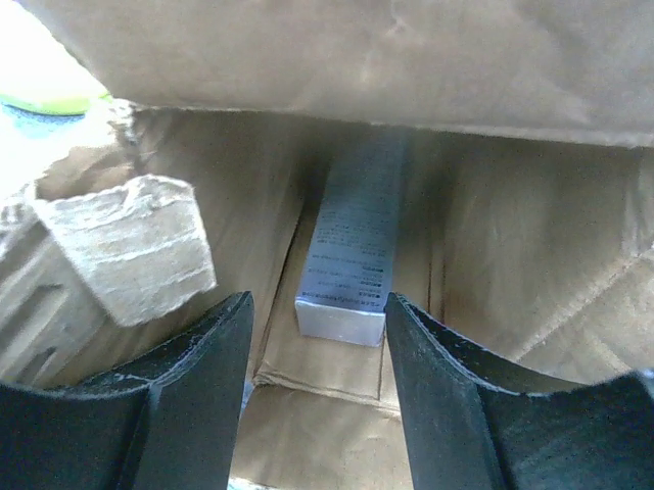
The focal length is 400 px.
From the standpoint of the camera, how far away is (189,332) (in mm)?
104

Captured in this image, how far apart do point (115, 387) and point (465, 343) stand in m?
0.074

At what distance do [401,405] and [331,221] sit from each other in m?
0.112

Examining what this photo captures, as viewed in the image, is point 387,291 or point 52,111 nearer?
point 387,291

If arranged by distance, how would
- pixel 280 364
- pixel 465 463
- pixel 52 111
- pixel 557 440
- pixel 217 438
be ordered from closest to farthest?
pixel 557 440 < pixel 465 463 < pixel 217 438 < pixel 280 364 < pixel 52 111

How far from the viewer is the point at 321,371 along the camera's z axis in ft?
0.689

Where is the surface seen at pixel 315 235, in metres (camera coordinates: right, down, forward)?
(-0.005, -0.006, 0.209)

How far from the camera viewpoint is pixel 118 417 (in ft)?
0.168

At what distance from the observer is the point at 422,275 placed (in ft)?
0.741

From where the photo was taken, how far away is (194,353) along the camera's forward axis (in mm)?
89

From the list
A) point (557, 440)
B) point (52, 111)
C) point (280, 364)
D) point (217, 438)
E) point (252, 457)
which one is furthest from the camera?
point (52, 111)

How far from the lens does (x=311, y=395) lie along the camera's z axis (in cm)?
20.3

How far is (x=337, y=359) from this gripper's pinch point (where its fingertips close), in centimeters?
7.7

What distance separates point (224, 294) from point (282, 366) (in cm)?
8.1

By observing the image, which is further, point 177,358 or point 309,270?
point 309,270

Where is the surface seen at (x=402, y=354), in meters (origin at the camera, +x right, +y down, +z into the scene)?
(0.023, 0.033, 0.121)

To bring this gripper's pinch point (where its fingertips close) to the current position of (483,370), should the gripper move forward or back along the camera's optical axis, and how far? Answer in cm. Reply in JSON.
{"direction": "back", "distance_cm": 7.1}

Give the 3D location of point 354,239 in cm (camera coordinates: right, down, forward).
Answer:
(1.5, -0.3, 20.8)

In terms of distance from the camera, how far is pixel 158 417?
0.064 metres

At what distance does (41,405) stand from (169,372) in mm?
39

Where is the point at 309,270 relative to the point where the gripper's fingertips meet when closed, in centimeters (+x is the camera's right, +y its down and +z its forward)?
(-0.6, -0.9, 4.8)

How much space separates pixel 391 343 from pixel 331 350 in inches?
3.32

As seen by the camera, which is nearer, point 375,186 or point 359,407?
point 359,407

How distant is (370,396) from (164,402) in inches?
6.13

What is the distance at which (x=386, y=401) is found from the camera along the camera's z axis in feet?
0.666

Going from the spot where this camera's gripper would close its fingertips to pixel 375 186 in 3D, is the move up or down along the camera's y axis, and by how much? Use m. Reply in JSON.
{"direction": "up", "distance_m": 0.055}

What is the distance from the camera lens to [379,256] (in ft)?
0.663
